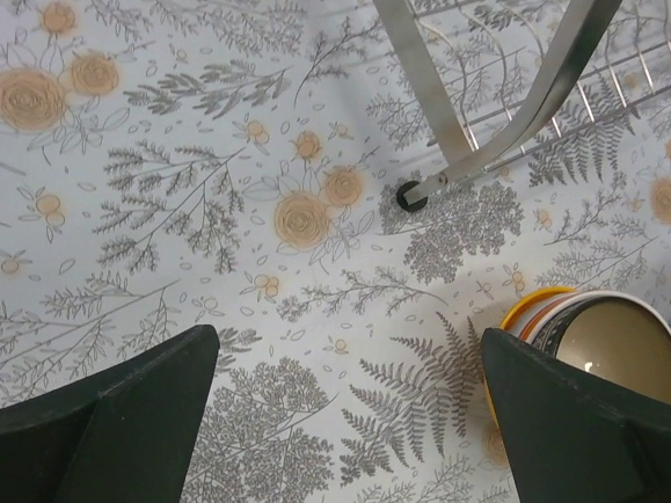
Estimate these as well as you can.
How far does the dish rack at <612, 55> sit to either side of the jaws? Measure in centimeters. Roughly 24.9cm right for the dish rack at <612, 55>.
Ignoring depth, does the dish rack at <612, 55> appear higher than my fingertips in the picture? Yes.
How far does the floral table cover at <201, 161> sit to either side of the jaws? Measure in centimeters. Roughly 10.2cm left for the floral table cover at <201, 161>.
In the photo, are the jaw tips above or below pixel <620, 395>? The jaw tips appear above pixel <620, 395> in the photo.
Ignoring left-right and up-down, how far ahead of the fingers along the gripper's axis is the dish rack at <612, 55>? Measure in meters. Something like 0.364m.
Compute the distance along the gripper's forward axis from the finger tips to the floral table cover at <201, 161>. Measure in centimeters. 17.5cm or so.
